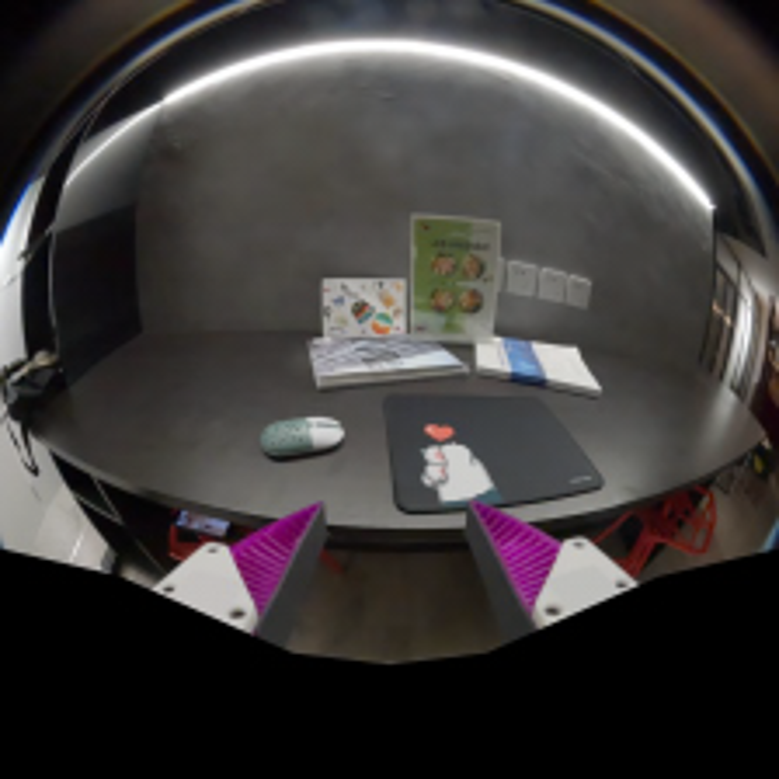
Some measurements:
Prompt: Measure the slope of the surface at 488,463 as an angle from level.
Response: approx. 1 degree

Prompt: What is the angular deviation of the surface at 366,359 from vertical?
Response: approx. 89 degrees

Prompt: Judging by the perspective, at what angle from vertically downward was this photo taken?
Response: approx. 62 degrees

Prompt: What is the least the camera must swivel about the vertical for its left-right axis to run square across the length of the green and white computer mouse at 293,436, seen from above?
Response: approx. 69 degrees

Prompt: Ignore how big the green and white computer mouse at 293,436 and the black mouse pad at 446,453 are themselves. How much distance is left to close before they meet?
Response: approx. 6 centimetres

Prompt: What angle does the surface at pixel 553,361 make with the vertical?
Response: approx. 86 degrees

